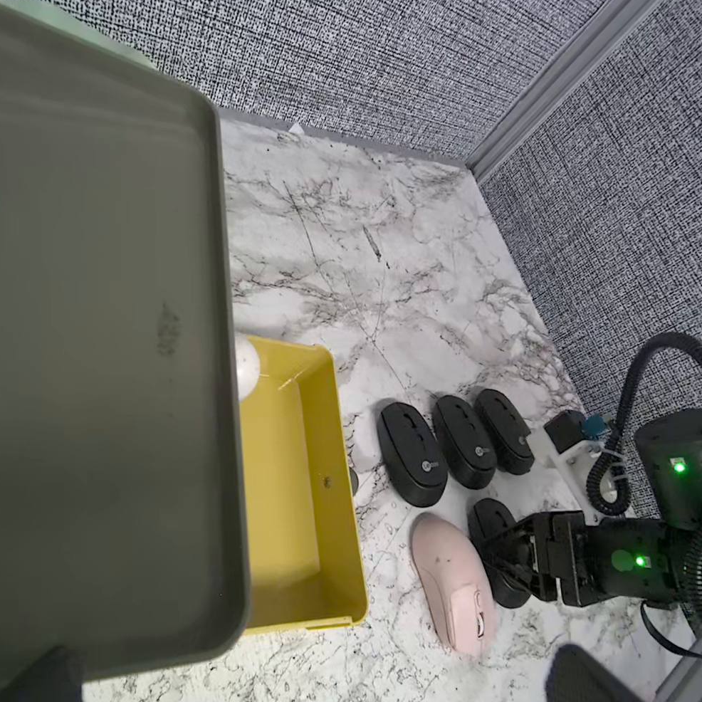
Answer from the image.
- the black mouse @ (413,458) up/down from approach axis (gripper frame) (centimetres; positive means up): -16
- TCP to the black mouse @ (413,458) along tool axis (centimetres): 30
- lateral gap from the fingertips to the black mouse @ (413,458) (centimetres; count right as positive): 10
